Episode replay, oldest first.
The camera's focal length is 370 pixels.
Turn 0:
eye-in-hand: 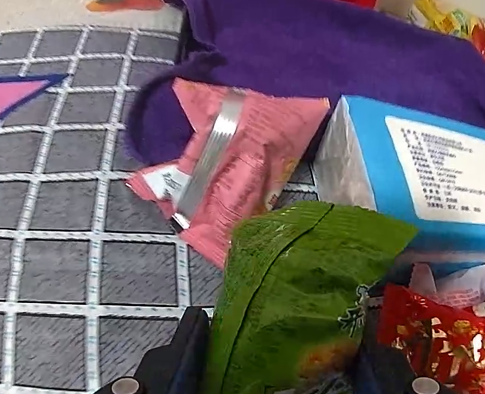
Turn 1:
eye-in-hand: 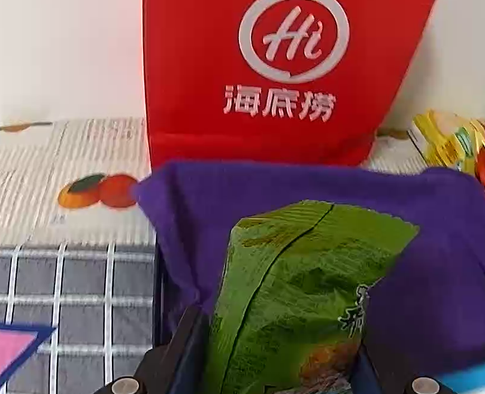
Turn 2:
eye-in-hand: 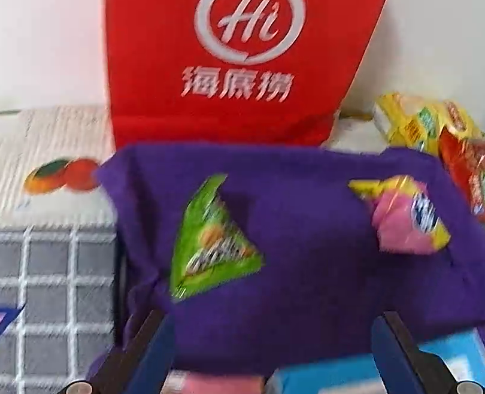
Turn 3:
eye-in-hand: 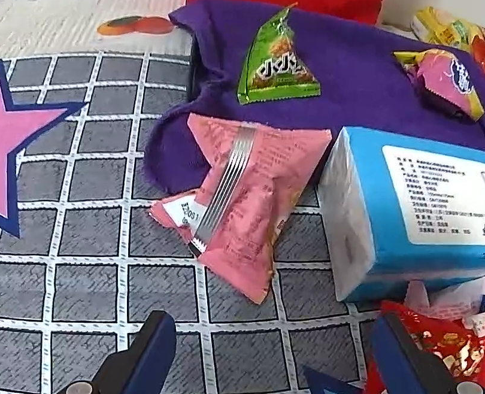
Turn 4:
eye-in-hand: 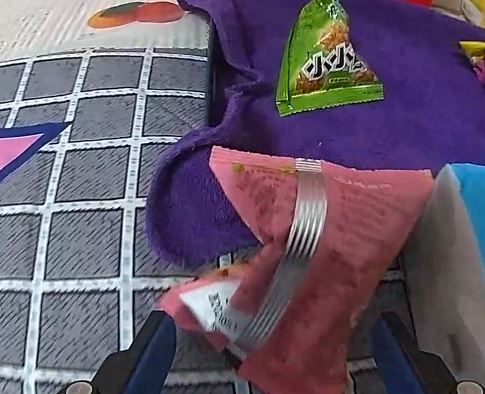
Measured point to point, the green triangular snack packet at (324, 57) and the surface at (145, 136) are 4.2 inches apart.
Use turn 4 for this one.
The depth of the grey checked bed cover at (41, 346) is 4.9 inches.
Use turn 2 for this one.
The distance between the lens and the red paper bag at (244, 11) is 10.1 inches.
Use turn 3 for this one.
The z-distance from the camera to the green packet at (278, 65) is 11.0 inches.
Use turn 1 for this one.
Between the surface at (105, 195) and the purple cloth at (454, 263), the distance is 13.6 inches.
